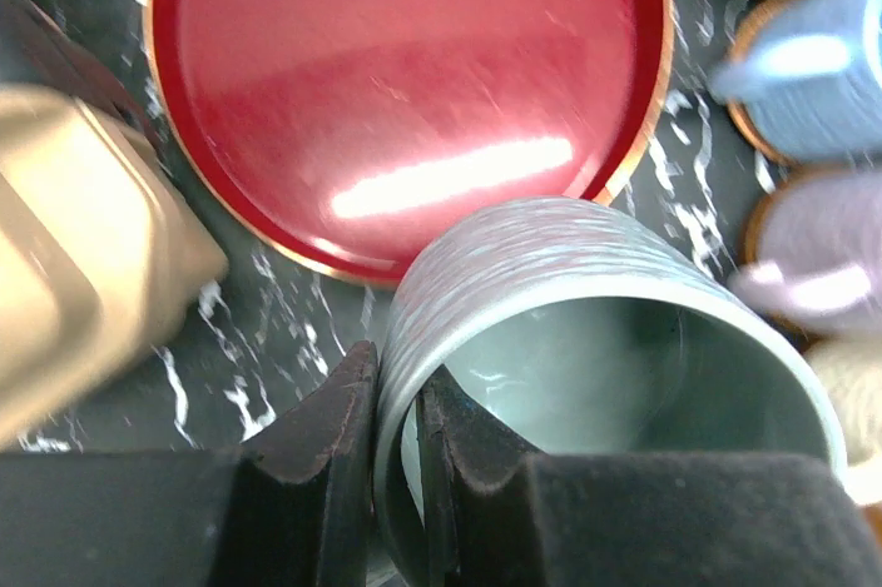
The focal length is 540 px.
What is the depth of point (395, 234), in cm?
34.0
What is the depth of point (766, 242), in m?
0.335
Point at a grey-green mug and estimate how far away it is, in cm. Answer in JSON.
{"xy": [589, 337], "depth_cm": 18.2}
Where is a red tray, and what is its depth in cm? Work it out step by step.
Pixel: (382, 108)
Edges: (177, 135), (649, 135)
Span in the image = 649 - 177 = 472 px
True span ≈ 27.8 cm
Depth = focal length × true span / span in the image = 540 × 27.8 / 472 = 31.8 cm
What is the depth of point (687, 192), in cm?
35.4
